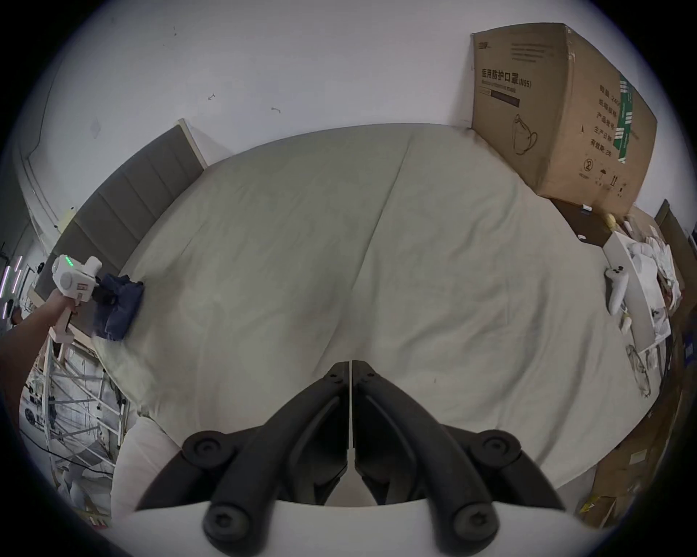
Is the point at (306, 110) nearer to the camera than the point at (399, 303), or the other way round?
the point at (399, 303)
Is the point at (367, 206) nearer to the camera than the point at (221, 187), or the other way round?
the point at (367, 206)
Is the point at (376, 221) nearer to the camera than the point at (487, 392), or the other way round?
the point at (487, 392)
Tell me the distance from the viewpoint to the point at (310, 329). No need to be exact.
approx. 26 centimeters
